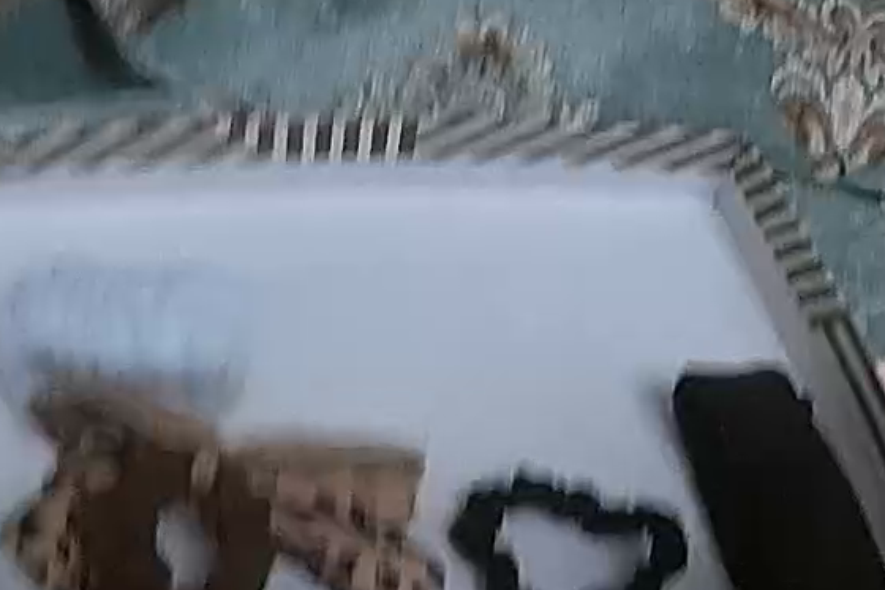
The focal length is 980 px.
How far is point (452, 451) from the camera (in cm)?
31.9
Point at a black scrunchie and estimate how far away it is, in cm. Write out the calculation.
Position in the image: (530, 492)
Endpoints: (450, 532), (664, 589)
Apparent size = sqrt((664 - 450)^2 + (589 - 532)^2) = 221 px
Physical size: about 6.9 cm
Distance from the camera = focal length * physical size / apparent size = 980 * 6.9 / 221 = 30.6 cm
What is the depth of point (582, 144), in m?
0.38
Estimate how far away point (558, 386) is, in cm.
33.9
